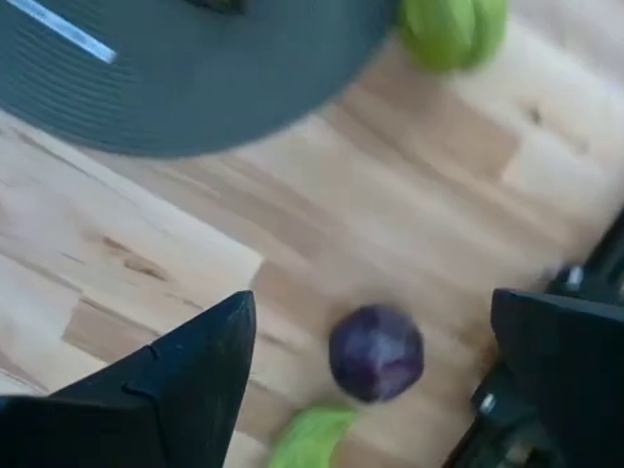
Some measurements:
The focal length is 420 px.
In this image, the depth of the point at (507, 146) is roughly 28.6 centimeters.
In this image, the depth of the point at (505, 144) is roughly 28.6 centimeters.
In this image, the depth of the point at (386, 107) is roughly 28.5 centimeters.
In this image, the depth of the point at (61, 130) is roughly 29.5 centimeters.
